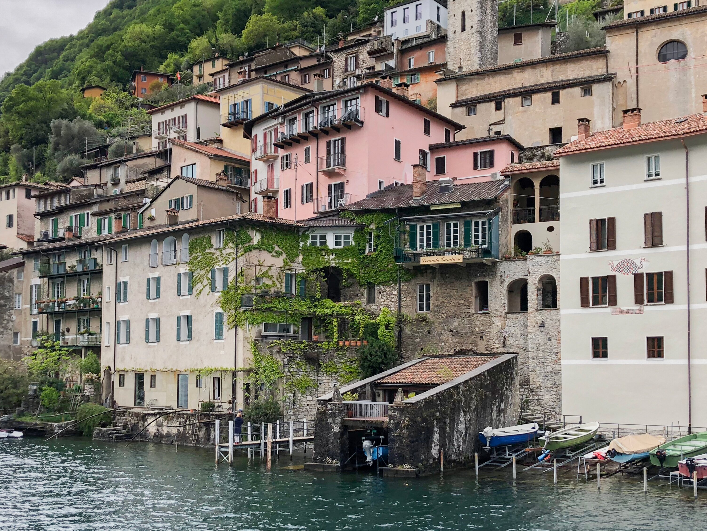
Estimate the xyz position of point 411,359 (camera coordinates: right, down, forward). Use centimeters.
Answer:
(314, 511, 4954)

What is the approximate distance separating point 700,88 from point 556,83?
9266 millimetres

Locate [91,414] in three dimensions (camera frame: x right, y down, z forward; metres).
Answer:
(-15.63, 8.90, 54.03)

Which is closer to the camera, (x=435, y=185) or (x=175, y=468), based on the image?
(x=175, y=468)

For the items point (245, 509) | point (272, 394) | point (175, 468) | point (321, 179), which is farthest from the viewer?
point (321, 179)

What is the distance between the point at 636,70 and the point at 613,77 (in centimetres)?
209

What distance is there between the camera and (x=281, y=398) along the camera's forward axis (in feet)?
157

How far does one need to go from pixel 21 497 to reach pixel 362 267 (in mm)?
23155

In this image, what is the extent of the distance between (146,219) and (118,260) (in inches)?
174

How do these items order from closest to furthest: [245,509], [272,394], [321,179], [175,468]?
[245,509] → [175,468] → [272,394] → [321,179]

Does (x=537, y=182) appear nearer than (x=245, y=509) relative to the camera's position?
No

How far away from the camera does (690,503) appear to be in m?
31.0

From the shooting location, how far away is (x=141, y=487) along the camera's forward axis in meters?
35.9

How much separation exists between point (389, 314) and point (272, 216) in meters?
8.88

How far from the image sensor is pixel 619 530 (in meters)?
27.6

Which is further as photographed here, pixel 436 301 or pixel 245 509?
pixel 436 301

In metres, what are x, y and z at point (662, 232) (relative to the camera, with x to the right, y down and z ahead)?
(14.02, -1.50, 41.31)

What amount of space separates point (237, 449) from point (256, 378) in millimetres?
4232

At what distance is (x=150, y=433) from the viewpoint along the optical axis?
5035cm

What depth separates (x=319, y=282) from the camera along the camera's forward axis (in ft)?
173

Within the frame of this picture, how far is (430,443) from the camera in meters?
36.8

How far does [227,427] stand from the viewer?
4640 cm

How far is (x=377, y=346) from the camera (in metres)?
48.3
